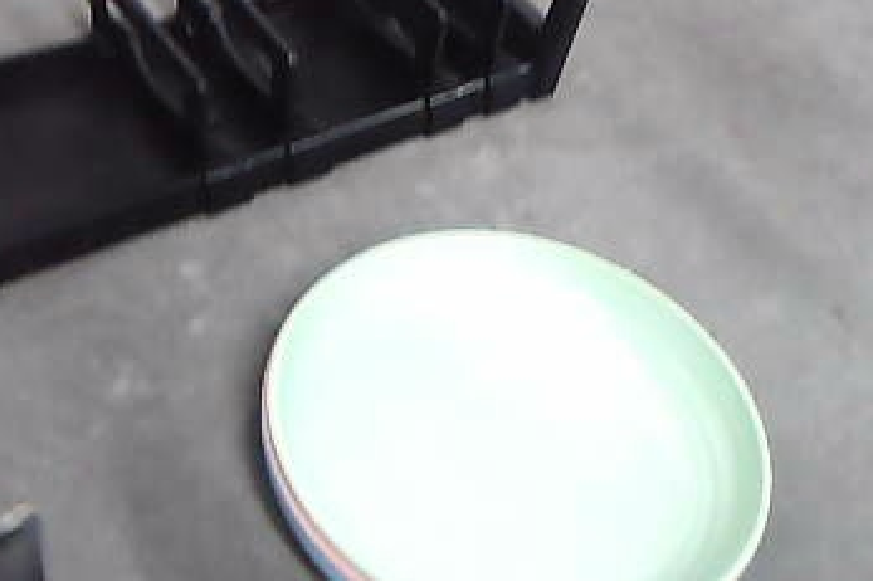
The side of the gripper that the green plate near column 517, row 436 is on is the right.
Relative to the camera, the green plate near column 517, row 436 sits at a depth of 48.6 cm.
